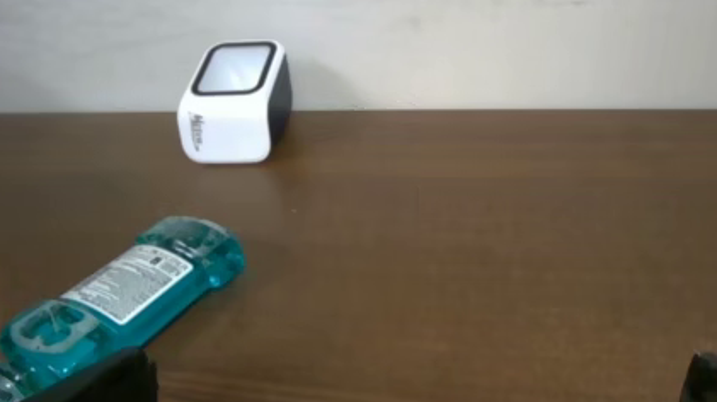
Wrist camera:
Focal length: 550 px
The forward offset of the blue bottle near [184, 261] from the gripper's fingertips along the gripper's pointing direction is 22.8 cm.
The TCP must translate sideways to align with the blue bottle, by 15.0 cm left.
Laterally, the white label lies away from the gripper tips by 17.4 cm left.
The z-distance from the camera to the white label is 33.5 cm.
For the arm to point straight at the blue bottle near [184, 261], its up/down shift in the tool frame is 12.6 cm down.
